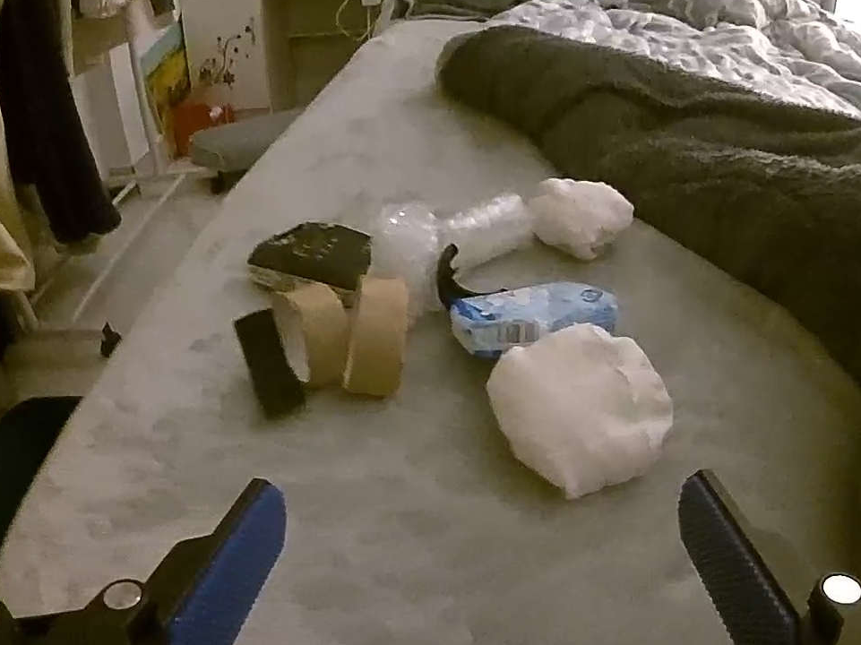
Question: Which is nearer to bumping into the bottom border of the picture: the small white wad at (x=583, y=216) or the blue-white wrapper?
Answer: The blue-white wrapper.

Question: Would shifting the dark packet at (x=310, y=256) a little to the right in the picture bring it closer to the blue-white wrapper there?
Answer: Yes.

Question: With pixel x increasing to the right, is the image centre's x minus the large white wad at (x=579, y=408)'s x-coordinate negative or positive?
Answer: Negative.

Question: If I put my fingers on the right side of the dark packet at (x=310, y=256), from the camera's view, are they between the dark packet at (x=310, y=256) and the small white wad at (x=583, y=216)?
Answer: Yes.

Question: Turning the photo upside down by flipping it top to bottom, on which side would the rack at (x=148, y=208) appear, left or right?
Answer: Left.

